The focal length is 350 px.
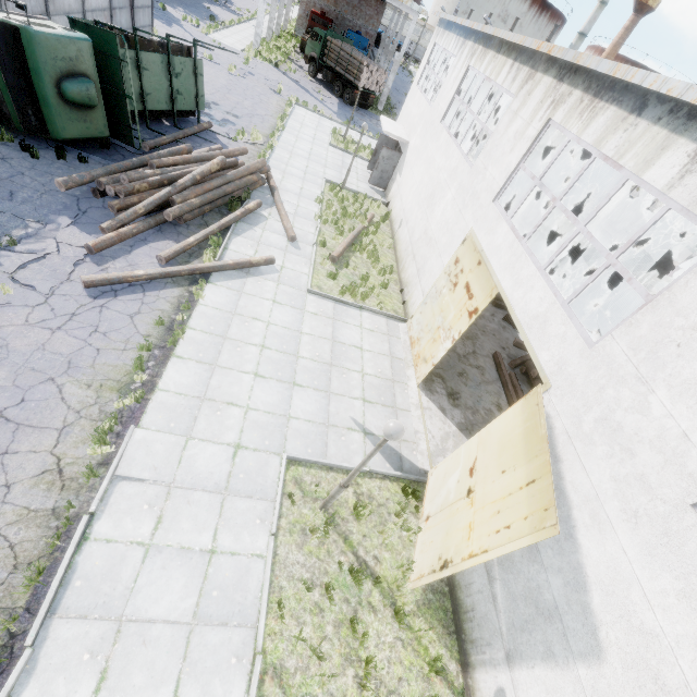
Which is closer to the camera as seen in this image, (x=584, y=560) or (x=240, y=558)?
(x=584, y=560)

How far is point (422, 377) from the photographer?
34.6 ft

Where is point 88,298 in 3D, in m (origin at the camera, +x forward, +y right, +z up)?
(8.59, -6.40, 1.22)

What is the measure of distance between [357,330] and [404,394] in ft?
8.78

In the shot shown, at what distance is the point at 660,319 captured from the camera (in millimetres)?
4707

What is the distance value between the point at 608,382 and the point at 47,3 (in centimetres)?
2392

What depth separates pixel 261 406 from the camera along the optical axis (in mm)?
8383

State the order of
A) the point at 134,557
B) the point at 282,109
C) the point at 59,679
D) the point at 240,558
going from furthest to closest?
the point at 282,109 → the point at 240,558 → the point at 134,557 → the point at 59,679

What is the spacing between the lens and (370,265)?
48.3ft

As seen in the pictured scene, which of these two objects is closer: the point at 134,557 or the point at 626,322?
the point at 626,322

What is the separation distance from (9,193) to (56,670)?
38.3ft

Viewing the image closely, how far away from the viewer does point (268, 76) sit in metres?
28.9

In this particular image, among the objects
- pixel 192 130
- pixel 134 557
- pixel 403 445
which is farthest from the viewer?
pixel 192 130

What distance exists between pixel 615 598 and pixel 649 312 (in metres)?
3.77

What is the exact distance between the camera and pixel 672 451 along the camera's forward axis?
13.8 ft

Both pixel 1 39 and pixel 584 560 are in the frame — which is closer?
pixel 584 560

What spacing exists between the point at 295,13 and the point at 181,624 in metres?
93.6

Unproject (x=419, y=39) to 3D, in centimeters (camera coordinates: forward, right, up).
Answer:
(7088, 1451, 6279)

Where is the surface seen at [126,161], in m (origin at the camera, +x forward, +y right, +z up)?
(11.48, -7.30, 6.15)

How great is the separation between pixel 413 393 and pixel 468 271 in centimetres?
385

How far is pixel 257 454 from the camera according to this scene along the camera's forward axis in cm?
757

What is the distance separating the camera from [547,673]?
16.1ft

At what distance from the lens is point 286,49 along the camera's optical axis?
3847 cm
